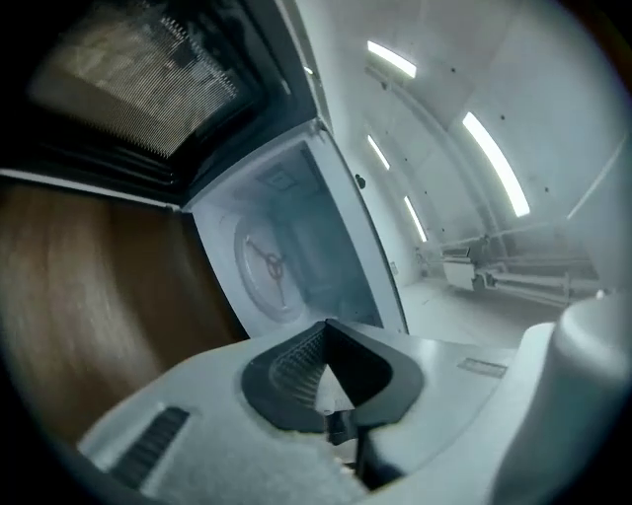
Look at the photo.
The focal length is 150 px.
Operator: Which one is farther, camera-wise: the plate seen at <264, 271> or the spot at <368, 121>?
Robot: The spot at <368, 121>
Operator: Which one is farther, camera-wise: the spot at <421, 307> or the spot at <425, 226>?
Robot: The spot at <425, 226>
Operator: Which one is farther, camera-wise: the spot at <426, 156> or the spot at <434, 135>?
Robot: The spot at <426, 156>
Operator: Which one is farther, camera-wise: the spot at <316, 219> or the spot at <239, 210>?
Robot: The spot at <316, 219>
